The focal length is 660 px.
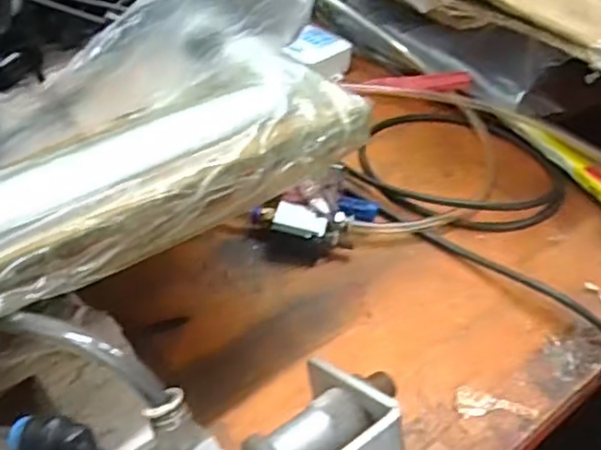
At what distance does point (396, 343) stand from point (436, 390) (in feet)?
0.122

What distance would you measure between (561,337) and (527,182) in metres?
0.158

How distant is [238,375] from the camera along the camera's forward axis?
0.369 m

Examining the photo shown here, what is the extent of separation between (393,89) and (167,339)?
0.349 meters

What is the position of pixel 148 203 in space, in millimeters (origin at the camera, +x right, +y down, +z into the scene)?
(-60, -9, 257)

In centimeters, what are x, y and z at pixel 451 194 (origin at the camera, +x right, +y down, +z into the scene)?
(11.6, -2.4, 50.7)

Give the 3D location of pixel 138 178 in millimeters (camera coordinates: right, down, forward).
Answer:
(-65, -19, 263)

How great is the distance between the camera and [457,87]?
23.03 inches

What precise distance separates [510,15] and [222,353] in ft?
1.084

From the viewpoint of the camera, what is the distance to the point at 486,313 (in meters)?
0.413

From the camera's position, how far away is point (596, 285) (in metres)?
0.443

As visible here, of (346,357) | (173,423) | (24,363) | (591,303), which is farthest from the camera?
(591,303)

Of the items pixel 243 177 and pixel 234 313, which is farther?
pixel 234 313

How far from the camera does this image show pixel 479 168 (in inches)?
20.98

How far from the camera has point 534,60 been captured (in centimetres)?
58.1

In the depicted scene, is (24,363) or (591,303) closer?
(24,363)

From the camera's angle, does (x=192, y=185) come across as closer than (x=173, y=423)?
No

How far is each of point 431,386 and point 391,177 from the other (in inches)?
7.89

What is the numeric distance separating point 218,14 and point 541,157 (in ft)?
1.114

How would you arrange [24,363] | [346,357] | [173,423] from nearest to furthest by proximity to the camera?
[173,423] < [24,363] < [346,357]

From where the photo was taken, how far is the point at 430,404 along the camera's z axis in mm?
360

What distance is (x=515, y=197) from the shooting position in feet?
1.673

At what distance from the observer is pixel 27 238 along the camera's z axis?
0.236 meters
